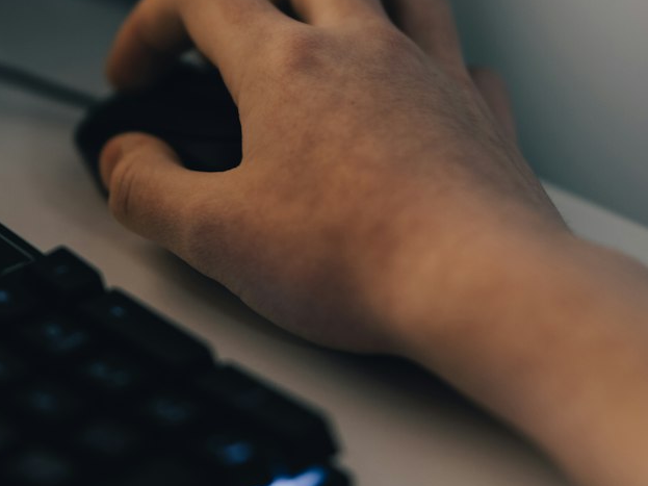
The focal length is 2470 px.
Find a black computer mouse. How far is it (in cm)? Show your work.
Pixel: (171, 120)
Opposite edges: (78, 126), (236, 116)
Span in the image = sqrt((236 - 78)^2 + (126 - 116)^2) = 158 px
Actual span: about 5.5 cm
Distance from the camera = focal length * actual span / span in the image = 2470 * 5.5 / 158 = 86.0 cm
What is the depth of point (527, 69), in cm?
92.8
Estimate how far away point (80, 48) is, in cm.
101.1
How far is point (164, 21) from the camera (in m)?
0.874
